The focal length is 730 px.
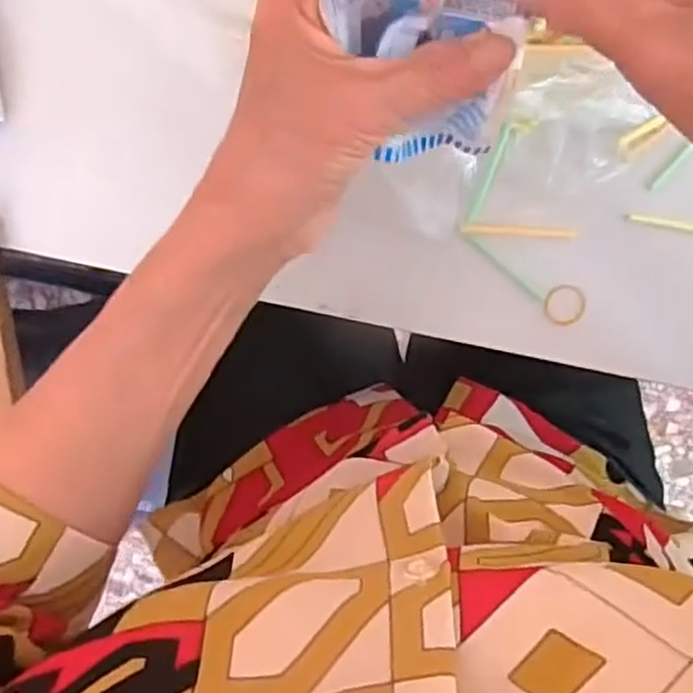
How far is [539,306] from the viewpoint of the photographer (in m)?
0.38

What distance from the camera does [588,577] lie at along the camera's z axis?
9.80 inches

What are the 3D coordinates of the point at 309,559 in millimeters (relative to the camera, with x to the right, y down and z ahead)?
(-14, 81, 284)

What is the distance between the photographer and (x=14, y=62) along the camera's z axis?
380 millimetres

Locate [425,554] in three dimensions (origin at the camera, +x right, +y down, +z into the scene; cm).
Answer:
(2.9, 7.6, 26.7)

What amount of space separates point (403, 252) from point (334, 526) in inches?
5.82

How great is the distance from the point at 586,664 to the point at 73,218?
12.56 inches

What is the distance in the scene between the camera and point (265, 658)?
23.6cm

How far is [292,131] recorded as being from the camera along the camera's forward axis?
24.9 centimetres

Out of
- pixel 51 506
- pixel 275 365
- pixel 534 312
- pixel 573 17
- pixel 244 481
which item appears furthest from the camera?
pixel 275 365

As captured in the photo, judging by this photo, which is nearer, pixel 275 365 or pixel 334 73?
pixel 334 73

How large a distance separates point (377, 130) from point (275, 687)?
183 millimetres

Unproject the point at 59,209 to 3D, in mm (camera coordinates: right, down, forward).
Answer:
(-150, -73, 393)

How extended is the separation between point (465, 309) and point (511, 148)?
0.277 ft

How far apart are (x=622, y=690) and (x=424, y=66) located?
0.21 m

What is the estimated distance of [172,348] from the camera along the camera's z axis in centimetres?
28.2

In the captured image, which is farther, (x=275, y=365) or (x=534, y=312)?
(x=275, y=365)

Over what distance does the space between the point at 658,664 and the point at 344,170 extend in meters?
0.19

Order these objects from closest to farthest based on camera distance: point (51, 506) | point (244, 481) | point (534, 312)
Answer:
1. point (51, 506)
2. point (534, 312)
3. point (244, 481)

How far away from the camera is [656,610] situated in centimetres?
23.5

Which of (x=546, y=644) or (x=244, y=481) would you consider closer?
(x=546, y=644)

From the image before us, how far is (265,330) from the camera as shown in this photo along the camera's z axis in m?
0.55

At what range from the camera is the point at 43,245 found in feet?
1.30
